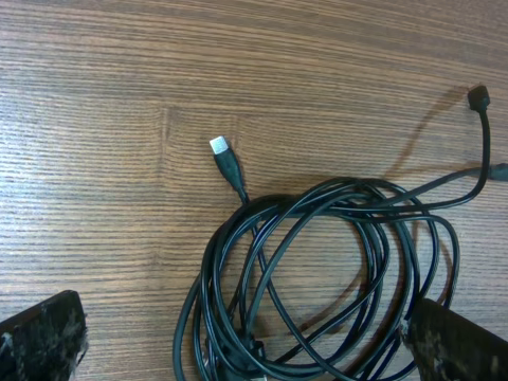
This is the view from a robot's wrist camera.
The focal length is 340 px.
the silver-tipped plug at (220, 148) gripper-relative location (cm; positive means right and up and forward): (-1.5, 1.5, 9.6)
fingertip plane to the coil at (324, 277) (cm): 8.4
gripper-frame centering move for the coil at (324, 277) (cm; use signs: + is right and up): (4.3, -5.8)
